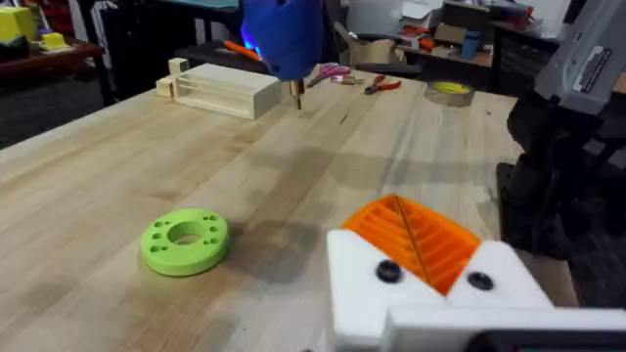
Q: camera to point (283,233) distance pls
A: 41.4 cm from the camera.
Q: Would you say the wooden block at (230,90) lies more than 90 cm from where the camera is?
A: No.
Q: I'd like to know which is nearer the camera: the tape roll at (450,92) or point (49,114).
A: Should be the tape roll at (450,92).
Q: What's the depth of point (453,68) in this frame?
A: It's about 227.3 cm away.
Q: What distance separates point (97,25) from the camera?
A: 224.7 cm or so.
